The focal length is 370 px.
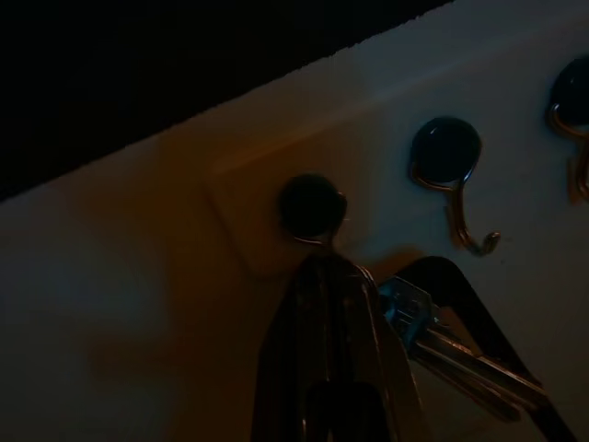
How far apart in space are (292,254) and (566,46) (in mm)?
90

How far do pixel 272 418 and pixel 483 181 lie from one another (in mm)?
85

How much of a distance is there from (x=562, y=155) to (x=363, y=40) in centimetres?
6.6

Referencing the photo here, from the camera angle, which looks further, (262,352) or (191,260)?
(191,260)

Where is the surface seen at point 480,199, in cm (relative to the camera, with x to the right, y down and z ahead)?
(5.4, -0.8, 10.8)

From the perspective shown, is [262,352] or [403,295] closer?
[262,352]

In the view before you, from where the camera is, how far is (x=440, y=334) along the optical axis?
9.9cm

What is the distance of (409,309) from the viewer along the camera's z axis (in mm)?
104

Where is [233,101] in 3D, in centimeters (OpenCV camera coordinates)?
(-1.5, -3.2, 9.4)

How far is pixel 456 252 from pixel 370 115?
0.049m

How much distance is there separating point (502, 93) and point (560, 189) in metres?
0.035

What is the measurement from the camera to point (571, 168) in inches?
4.21

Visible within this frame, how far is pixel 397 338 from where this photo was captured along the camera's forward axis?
0.239 ft

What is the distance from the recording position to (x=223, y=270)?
10.6 centimetres

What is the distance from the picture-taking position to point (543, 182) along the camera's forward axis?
0.108 metres

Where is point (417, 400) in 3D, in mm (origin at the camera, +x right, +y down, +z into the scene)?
(21, 29, 63)

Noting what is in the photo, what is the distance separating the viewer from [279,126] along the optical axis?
0.316 feet

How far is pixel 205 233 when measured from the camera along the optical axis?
0.101m

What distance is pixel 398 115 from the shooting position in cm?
9.8

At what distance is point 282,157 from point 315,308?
41mm
